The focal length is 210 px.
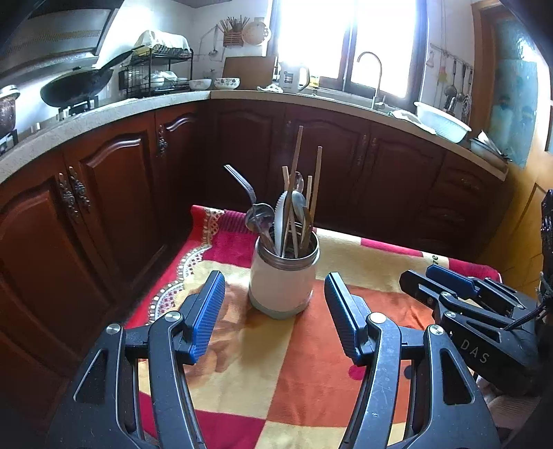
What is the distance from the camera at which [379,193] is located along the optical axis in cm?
99.6

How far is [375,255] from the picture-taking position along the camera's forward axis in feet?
1.311

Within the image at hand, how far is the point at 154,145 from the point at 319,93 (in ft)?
3.713

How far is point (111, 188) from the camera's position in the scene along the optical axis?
0.543 metres

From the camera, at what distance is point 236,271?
0.391m

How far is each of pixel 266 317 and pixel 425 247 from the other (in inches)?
47.43

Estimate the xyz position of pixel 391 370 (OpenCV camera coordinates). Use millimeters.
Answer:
(36, 44, 47)

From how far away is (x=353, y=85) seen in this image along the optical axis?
1.189 m

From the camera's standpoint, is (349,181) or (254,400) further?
(349,181)

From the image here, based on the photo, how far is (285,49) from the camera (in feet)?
3.890

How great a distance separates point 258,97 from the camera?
2.859 feet

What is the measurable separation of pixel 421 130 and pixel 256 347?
3.423 feet

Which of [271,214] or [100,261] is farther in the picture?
[100,261]

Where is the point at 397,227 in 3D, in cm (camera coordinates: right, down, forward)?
(70.0, 0.4, 106.1)

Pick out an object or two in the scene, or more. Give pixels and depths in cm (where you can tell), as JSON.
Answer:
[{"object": "kettle", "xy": [292, 78], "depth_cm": 109.7}, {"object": "dish rack", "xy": [159, 73], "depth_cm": 85.8}, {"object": "white basin", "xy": [442, 121], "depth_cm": 72.9}, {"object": "wok", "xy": [76, 86]}, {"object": "white ceramic utensil holder", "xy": [282, 276], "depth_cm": 27.0}]

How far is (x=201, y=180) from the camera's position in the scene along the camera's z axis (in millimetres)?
1152

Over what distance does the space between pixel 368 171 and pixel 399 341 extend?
1034 millimetres

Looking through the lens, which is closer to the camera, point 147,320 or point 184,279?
point 147,320
